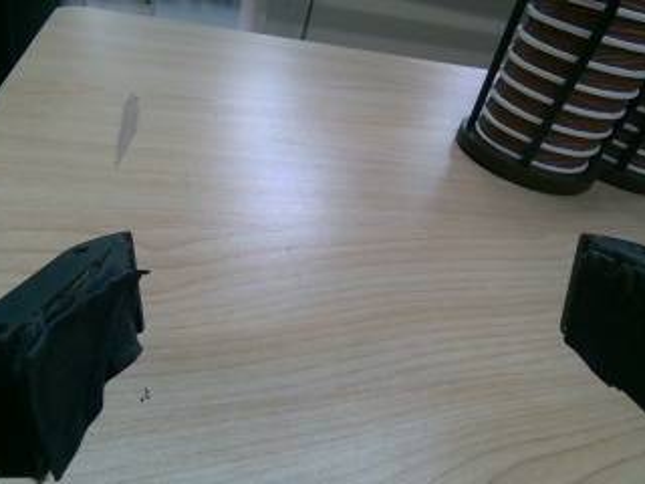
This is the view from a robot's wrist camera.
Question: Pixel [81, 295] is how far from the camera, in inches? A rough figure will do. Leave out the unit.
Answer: 3

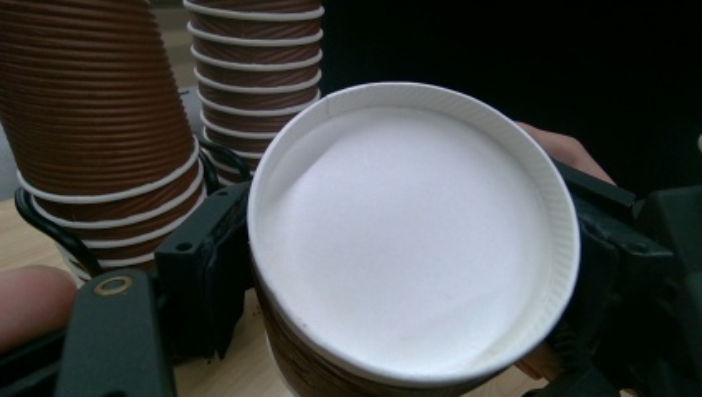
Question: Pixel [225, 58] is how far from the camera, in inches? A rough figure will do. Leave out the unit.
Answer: 9

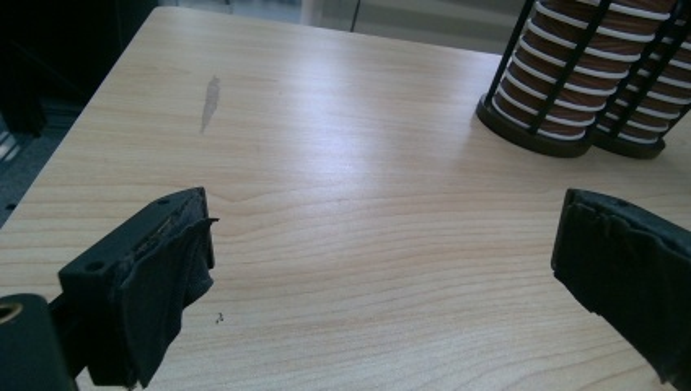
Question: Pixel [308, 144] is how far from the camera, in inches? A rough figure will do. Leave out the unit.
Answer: 10

